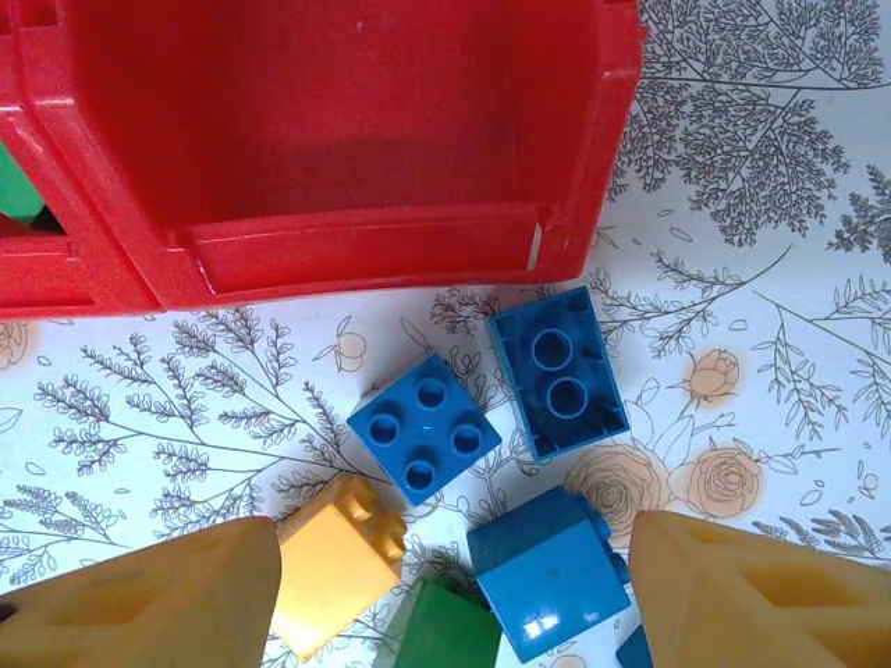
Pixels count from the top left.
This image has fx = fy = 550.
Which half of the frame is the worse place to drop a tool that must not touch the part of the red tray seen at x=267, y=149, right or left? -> left
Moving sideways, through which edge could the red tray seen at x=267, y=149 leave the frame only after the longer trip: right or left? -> right
